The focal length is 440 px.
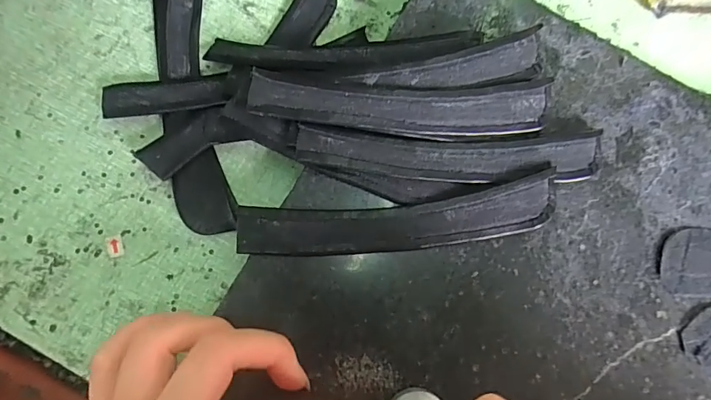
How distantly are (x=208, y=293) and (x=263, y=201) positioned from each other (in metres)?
0.058

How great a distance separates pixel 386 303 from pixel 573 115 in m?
0.151

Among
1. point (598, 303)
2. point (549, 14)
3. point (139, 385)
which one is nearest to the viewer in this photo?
point (139, 385)

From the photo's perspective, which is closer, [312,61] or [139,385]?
[139,385]

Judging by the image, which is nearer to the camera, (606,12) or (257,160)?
(257,160)

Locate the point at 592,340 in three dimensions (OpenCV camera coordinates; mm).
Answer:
(121, 71, 223)

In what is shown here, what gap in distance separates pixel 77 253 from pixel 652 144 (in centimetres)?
32.5

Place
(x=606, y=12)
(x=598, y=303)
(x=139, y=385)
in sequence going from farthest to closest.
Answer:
(x=606, y=12) > (x=598, y=303) > (x=139, y=385)

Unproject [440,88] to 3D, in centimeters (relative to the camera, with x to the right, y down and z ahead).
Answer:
(4.6, -6.0, 23.5)

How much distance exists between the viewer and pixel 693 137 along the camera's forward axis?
25.3 cm

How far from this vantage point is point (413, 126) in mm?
231

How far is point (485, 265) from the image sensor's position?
228mm

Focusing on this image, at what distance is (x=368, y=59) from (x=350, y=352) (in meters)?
0.155

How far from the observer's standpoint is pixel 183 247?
0.240 meters

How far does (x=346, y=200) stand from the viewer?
0.753ft

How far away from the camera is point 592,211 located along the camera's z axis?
239mm

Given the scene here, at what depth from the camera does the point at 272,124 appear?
0.232m

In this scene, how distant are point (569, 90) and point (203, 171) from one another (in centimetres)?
21.5

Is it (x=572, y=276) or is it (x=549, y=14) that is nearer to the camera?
(x=572, y=276)

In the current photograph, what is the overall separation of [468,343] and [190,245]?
155mm

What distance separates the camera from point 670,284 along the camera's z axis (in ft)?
0.761

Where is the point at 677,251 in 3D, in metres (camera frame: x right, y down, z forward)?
(0.173, 0.028, 0.235)

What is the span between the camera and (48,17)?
0.262 metres
